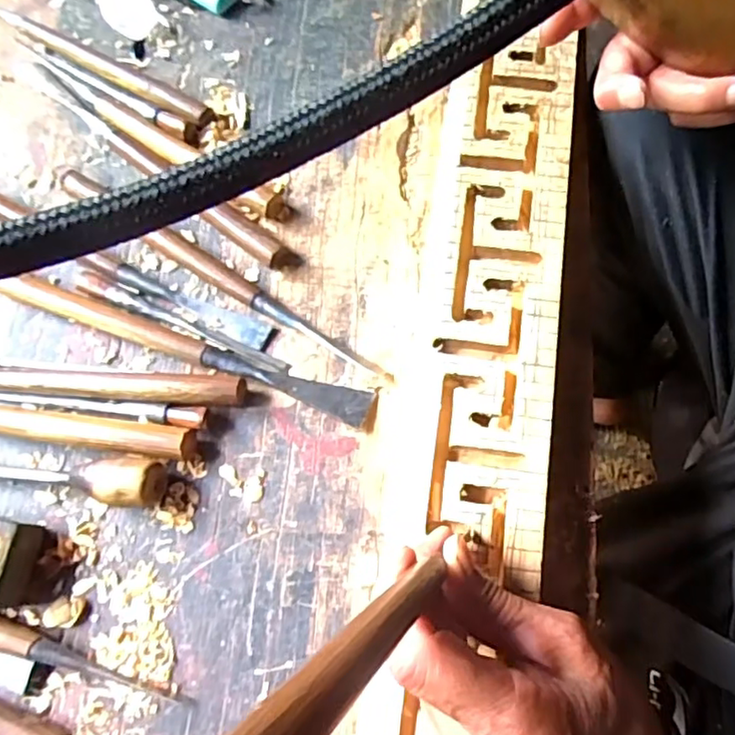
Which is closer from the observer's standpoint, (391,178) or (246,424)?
(246,424)

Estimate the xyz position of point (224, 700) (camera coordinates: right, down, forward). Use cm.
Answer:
(-7.6, 18.0, 33.7)

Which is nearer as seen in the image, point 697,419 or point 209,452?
point 209,452

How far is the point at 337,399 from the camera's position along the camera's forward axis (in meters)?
0.37

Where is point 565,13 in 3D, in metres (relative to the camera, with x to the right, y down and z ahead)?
(0.101, -0.180, 0.305)

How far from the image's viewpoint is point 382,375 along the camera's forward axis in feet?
1.24

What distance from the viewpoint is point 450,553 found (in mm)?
249

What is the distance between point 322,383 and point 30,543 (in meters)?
0.19

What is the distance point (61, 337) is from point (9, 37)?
9.97 inches

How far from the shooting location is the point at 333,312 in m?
0.40

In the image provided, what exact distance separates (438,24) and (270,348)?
0.919 ft

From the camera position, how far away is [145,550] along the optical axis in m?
0.37

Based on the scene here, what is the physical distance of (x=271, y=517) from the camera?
363 millimetres

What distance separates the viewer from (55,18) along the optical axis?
19.85 inches

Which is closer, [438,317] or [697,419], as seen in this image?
[438,317]

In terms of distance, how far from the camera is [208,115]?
44.5 cm

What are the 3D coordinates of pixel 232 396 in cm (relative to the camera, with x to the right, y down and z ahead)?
(-7.9, 1.8, 37.2)

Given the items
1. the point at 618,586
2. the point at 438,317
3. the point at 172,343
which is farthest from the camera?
the point at 618,586

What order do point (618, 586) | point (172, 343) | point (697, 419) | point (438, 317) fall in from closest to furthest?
1. point (438, 317)
2. point (172, 343)
3. point (618, 586)
4. point (697, 419)

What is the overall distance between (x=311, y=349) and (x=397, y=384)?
60mm

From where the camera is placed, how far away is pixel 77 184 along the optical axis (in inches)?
16.96

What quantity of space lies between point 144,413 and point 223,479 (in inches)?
2.48

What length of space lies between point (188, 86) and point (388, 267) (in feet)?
0.71
